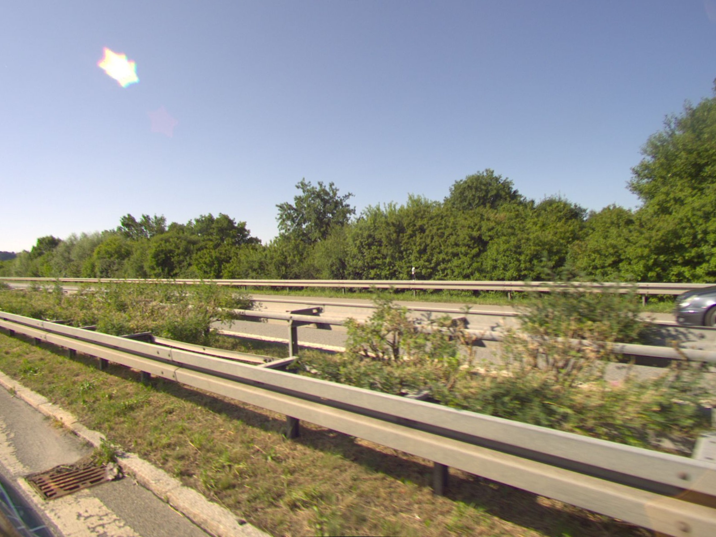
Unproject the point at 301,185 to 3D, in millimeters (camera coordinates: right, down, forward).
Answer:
(-5912, -8457, 46518)

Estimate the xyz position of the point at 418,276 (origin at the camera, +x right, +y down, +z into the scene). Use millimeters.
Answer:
(2815, 375, 20896)

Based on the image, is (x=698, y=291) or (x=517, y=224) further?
(x=517, y=224)

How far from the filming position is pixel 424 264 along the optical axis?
20442mm

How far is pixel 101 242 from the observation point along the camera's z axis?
5898 cm

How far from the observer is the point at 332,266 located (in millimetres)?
24657

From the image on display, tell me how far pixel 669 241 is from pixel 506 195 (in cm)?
2245

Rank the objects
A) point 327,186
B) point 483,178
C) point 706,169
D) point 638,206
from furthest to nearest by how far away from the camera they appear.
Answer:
point 327,186
point 483,178
point 638,206
point 706,169

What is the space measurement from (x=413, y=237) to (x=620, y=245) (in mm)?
9054

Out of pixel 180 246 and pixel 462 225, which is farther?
pixel 180 246

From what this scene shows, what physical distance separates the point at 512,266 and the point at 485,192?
67.3 feet

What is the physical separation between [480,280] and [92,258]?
49962 mm

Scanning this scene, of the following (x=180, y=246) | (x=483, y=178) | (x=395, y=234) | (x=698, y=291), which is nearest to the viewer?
(x=698, y=291)

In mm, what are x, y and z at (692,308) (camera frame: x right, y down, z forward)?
(8787, 1034, 11761)

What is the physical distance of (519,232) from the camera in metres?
18.6

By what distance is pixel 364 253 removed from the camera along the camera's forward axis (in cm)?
2334

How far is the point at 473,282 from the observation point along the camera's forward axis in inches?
642

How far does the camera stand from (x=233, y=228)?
250ft

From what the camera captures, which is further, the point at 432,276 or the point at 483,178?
the point at 483,178

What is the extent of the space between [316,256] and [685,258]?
20352 millimetres

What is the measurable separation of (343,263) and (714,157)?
1640 centimetres

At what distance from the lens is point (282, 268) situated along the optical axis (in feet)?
95.3

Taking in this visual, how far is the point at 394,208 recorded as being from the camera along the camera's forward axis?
84.2ft
